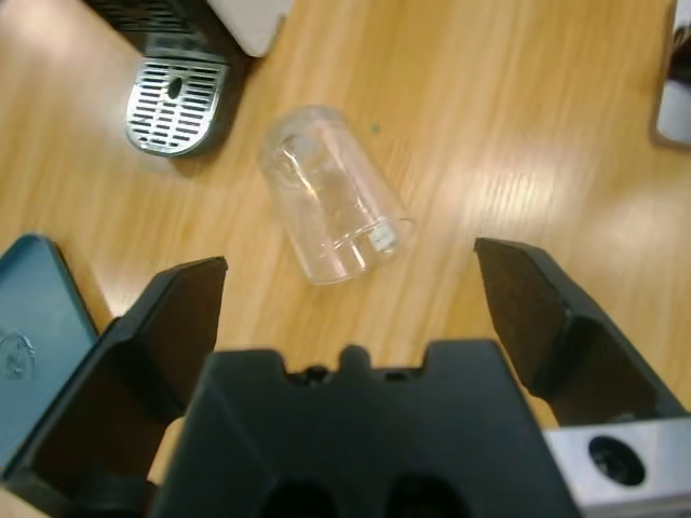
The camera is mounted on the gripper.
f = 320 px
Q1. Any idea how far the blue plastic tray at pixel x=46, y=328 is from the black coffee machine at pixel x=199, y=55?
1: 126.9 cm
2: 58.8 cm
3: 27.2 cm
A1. 3: 27.2 cm

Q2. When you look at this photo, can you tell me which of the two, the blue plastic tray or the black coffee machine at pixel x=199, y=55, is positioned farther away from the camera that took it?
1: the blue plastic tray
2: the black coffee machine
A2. 1: the blue plastic tray

